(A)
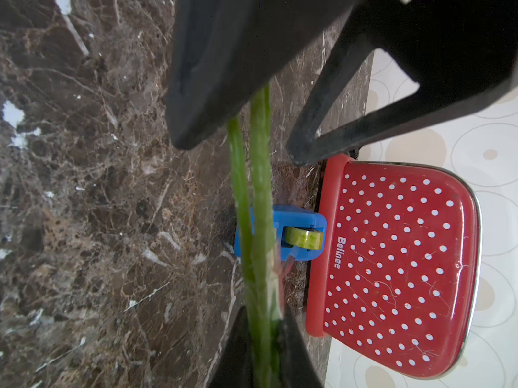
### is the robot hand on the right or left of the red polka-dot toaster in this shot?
Left

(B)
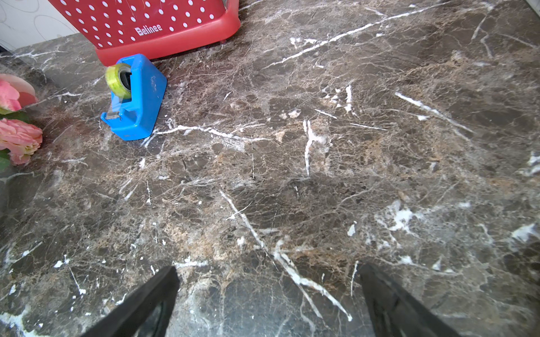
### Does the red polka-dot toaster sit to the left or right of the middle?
Left

